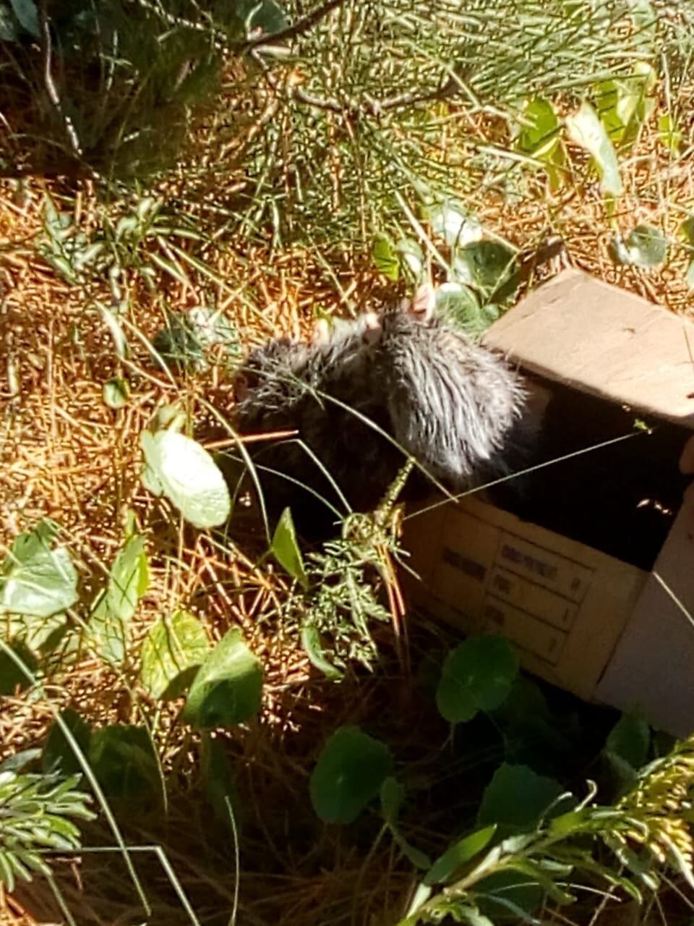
[request] Give me the depth of the green leaf at pixel (119, 600). Answer in a sentence.
[reply] The z-distance from the camera to the green leaf at pixel (119, 600) is 4.3ft.
[request] I'm wondering how far the round green leaf at pixel (348, 774) is from the sunlit leaf at pixel (187, 477). Answer in a sentence.
[reply] Going straight from the sunlit leaf at pixel (187, 477) to the round green leaf at pixel (348, 774) covers 0.8ft.
[request] In this picture, how far from the camera is the sunlit leaf at pixel (187, 477)? Answer in a sentence.
[reply] Along the camera's viewing axis, the sunlit leaf at pixel (187, 477) is 4.5ft out.
